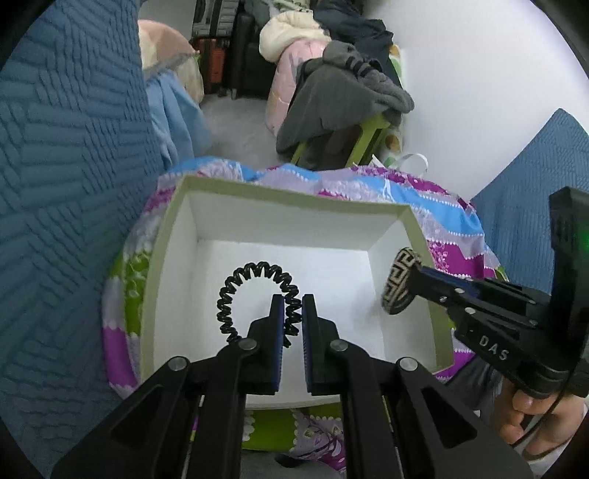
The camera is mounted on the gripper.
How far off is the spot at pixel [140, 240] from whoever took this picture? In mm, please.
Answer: Depth: 148 millimetres.
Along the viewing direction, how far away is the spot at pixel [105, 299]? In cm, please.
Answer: About 12.9 centimetres from the camera.
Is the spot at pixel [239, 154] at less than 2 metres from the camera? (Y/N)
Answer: Y
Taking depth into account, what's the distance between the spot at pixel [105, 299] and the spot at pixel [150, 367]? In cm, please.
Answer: Around 7.1 centimetres, point to point.
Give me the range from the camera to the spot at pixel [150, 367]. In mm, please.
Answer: Maybe 106 millimetres.
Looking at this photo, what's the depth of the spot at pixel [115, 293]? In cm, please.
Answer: Around 13.1 centimetres.
